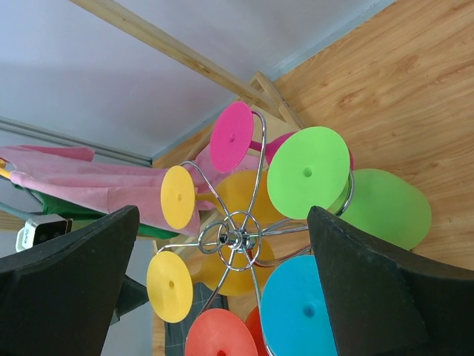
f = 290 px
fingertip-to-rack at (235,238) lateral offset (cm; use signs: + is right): 0.7
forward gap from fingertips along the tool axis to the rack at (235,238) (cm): 4.9
